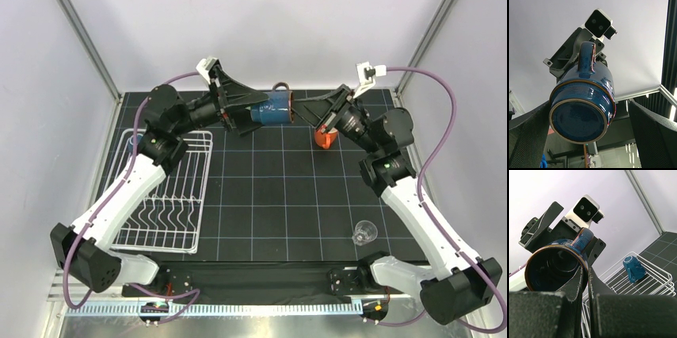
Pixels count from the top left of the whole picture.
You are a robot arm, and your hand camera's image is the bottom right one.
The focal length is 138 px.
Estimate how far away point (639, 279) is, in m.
0.714
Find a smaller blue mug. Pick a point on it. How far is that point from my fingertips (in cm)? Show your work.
Where the fingertips would meet: pixel (585, 270), depth: about 14.9 cm
Smaller blue mug: pixel (634, 269), depth: about 66.6 cm
Ahead = object depth - fingertip depth = 66.6 - 14.9 = 51.7 cm
Right of the fingertips: about 22.6 cm
Down from the fingertips: about 5.7 cm
Straight-line distance = sqrt(ahead^2 + right^2 + down^2) = sqrt(51.7^2 + 22.6^2 + 5.7^2) = 56.7 cm
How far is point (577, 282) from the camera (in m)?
0.103
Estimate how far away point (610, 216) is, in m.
0.832
